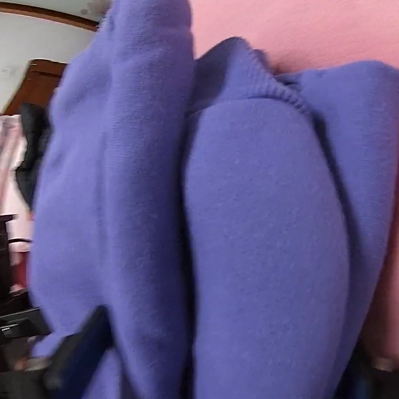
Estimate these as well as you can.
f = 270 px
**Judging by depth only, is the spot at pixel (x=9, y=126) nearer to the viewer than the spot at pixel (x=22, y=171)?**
No

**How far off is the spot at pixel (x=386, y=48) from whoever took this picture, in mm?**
Roughly 66 mm

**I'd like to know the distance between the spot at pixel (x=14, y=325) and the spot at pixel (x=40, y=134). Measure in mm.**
Roughly 486 mm

